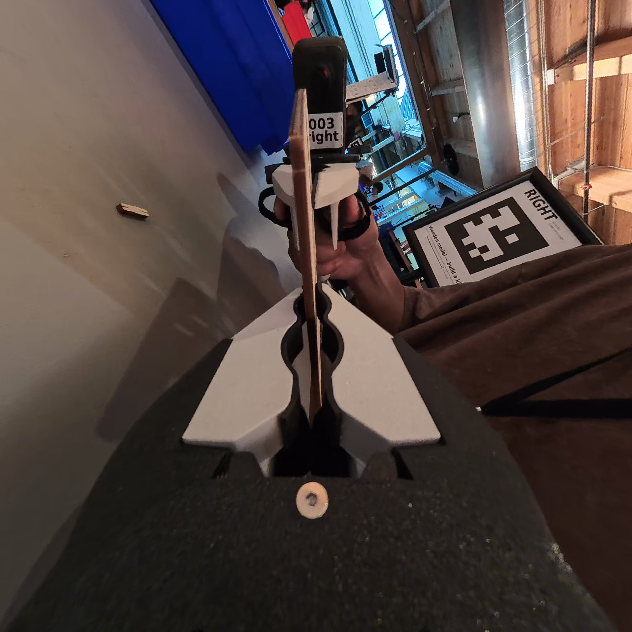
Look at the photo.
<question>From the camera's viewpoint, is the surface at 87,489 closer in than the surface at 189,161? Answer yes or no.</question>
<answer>yes</answer>
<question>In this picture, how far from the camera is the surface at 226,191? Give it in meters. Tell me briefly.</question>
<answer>0.263 meters from the camera.</answer>
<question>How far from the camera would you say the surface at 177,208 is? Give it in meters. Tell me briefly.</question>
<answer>Approximately 0.184 meters.</answer>
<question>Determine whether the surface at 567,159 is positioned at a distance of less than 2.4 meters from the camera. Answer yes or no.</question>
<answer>no</answer>
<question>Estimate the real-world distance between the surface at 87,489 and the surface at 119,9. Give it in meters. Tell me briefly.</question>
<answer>About 0.345 meters apart.</answer>
